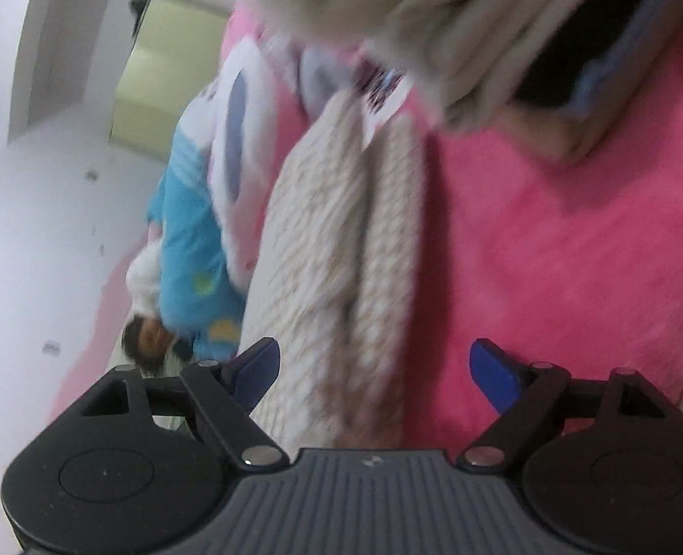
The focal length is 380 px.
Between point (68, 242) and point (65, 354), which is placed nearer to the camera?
point (65, 354)

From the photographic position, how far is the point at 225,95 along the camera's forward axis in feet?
2.003

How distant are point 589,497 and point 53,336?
5.889ft

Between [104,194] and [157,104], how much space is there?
66.5 cm

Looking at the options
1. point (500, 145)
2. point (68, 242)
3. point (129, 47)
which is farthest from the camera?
point (129, 47)

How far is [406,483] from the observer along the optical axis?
5.3cm

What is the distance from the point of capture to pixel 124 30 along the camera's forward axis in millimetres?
1939

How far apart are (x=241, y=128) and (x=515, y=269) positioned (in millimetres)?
582

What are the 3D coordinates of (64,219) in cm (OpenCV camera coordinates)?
(-154.2, -29.9, 167.6)

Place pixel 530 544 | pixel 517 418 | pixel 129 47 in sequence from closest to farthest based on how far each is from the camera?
pixel 530 544 < pixel 517 418 < pixel 129 47

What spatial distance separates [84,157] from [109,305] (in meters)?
1.254

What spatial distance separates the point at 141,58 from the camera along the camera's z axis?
182.9 centimetres

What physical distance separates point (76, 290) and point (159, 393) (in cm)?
185.6

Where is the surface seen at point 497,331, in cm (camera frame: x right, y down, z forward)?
(6.2, 2.2, 14.1)

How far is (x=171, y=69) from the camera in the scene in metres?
1.914

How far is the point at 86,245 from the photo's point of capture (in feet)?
5.457

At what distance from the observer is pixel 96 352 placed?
129.7 centimetres

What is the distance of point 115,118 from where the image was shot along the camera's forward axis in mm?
2115

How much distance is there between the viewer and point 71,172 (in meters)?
1.895

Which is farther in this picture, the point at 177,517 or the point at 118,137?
the point at 118,137

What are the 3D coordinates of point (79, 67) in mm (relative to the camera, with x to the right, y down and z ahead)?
(-2078, -1577, 2081)

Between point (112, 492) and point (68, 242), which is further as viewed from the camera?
point (68, 242)

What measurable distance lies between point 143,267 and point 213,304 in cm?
45.9
